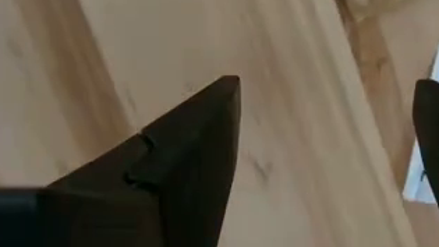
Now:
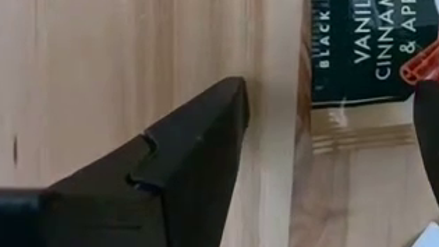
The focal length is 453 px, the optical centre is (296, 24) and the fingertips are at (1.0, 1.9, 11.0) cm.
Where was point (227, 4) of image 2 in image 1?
out of view
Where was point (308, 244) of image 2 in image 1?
[375, 82]
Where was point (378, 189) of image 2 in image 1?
[400, 35]
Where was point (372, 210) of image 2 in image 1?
[402, 48]
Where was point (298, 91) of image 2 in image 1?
out of view
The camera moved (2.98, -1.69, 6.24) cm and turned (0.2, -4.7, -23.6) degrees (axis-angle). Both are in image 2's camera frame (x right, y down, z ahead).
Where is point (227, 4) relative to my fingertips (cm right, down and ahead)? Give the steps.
In image 1: out of view, so can't triangulate
Depth ≈ 9.7 cm
Right of the camera = (x − centre x) × depth / focal length = (227 − 296) × 9.7 / 453 = -1.5 cm
Down from the camera = (y − centre y) × depth / focal length = (4 − 24) × 9.7 / 453 = -0.4 cm
Offset = (right, down, depth) − fingertips = (-1.5, -0.4, 9.7) − (1.0, 1.9, 11.0) = (-2.5, -2.3, -1.3) cm
Between the fingers? no
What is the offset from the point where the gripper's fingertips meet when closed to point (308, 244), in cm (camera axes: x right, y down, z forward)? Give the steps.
In image 1: (375, 82)
Lens distortion: small
Corrected for the turn = (375, 82) rotated by (-0.2, 4.7, 23.6) degrees = (382, 119)
Disparity in y = 119 − 244 = -125 px
Pixels from centre = 119 − 24 = 95 px
Depth = (focal length × move down − pixels from centre × move ahead) / disparity = (453 × (-1.69) − 95 × 6.24) / (-125) = (-765.57 − 592.8) / (-125) = -1358.37 / (-125) = 10.9 cm
Right of the camera = (x − centre x) × depth / focal length = (308 − 296) × 10.9 / 453 = 0.3 cm
Down from the camera = (y − centre y) × depth / focal length = (244 − 24) × 10.9 / 453 = 5.3 cm
Offset = (right, down, depth) − fingertips = (0.3, 5.3, 10.9) − (1.0, 1.9, 11.0) = (-0.7, 3.4, -0.1) cm
Between the fingers? no
